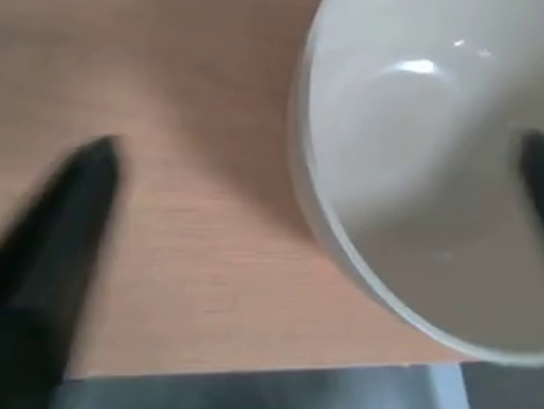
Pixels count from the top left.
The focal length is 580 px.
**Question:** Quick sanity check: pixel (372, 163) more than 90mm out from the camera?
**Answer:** yes

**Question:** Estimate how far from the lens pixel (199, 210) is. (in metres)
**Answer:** 0.20m

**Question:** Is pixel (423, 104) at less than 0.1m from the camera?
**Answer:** no

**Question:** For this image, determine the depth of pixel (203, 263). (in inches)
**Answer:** 8in

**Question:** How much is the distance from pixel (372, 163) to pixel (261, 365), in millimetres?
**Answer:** 87mm

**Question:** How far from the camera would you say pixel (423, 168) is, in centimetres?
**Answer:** 23cm

